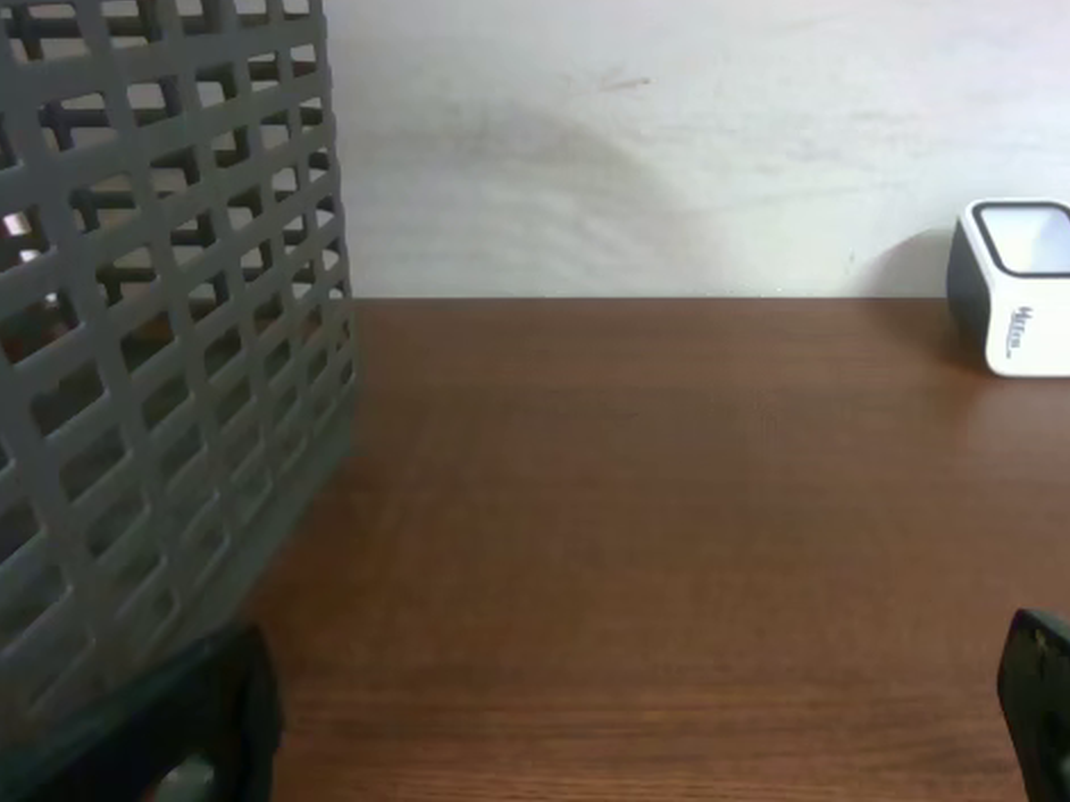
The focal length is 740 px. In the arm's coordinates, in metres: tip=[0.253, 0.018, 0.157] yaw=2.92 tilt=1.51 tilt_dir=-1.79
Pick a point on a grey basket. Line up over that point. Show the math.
Grey basket: pixel (132, 305)
Spot straight below the gripper: below the picture
Offset right in the picture ≈ -0.160 m
Offset up in the picture ≈ 0.144 m
Picture right, in the arm's axes = (cos(yaw), sin(yaw)) = (cos(2.92), sin(2.92)) = (-0.976, 0.220)
Picture up, in the arm's axes = (-sin(yaw), cos(yaw)) = (-0.220, -0.976)
Move = offset right · picture right + offset up · picture up = -0.160 · (-0.976, 0.220) + 0.144 · (-0.220, -0.976) = (0.124, -0.176) m
Target = tip + move = (0.253, 0.018) + (0.124, -0.176) = (0.377, -0.158) m
Length of the move = √(0.124² + (-0.176)²) = 0.215 m
Lined up before moving (within 0.02 m)? 0.215 ≥ 0.02, so no
